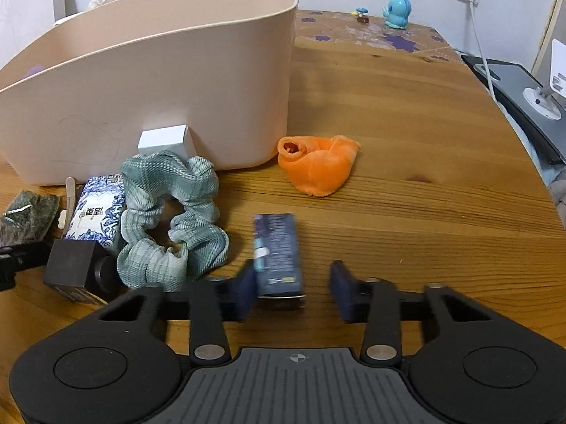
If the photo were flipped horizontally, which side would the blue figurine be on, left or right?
Left

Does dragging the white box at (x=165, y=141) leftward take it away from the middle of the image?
Yes

